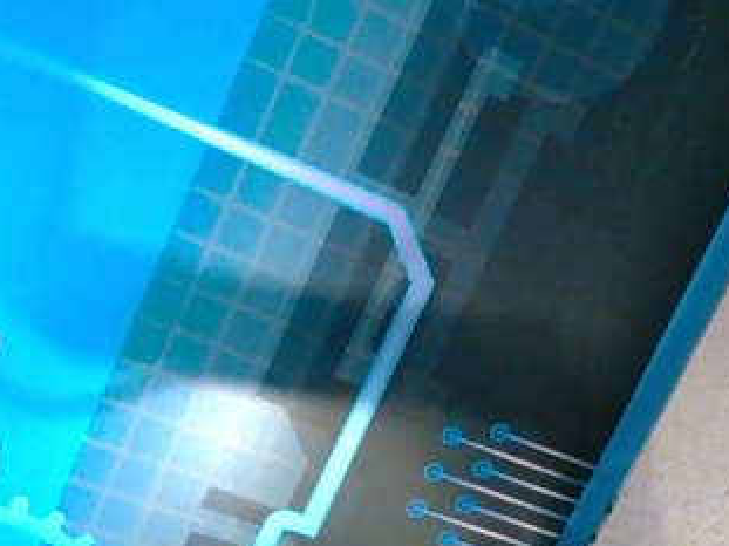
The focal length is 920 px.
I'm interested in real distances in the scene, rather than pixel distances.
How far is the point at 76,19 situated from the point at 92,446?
1.092 ft

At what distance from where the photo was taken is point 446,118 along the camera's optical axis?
0.727 m

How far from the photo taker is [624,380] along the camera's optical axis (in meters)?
0.788

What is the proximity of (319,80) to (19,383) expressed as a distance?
0.333 m

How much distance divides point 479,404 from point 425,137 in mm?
234

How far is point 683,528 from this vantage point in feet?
2.032

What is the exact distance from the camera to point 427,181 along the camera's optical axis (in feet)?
2.424

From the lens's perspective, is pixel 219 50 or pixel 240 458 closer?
pixel 219 50

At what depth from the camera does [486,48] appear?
2.345ft

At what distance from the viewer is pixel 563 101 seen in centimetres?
72.7

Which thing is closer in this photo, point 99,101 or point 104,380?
point 99,101

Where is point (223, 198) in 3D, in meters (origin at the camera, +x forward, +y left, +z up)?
(0.737, 0.105, 0.058)

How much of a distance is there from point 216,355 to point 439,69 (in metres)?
0.290

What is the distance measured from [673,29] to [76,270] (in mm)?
507

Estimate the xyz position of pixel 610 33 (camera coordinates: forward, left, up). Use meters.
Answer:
(0.715, -0.197, 0.192)

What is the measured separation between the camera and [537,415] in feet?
2.602

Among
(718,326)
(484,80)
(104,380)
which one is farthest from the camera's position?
(104,380)

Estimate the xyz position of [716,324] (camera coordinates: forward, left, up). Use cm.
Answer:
(68.1, -27.3, -4.0)

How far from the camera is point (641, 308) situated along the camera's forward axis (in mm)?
772

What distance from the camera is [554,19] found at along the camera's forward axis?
71.1cm

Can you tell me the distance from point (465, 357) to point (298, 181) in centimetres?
20.1

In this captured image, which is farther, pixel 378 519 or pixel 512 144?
pixel 378 519

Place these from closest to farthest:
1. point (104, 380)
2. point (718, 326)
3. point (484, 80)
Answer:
point (718, 326) < point (484, 80) < point (104, 380)
